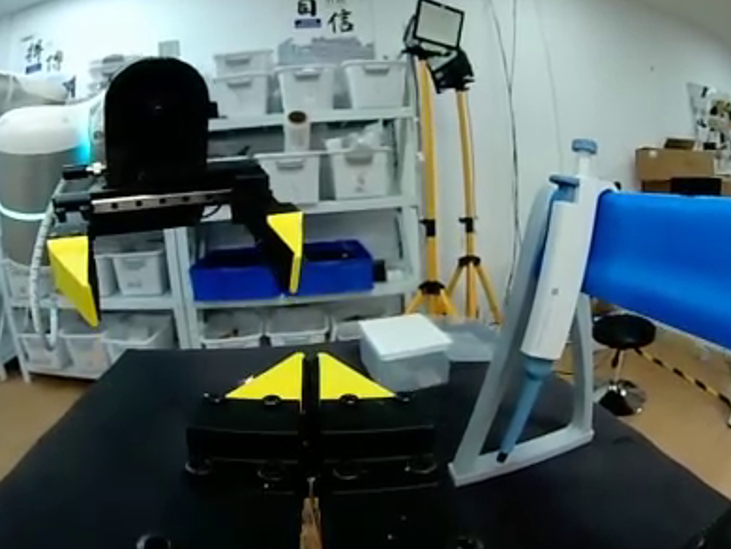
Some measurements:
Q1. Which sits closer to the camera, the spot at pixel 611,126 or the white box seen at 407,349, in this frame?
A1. the white box seen at 407,349

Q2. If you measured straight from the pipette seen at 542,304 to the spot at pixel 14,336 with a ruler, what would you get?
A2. approx. 2.59 m

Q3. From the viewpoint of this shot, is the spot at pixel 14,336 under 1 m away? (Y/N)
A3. N

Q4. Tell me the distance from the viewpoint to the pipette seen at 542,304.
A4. approx. 0.24 m

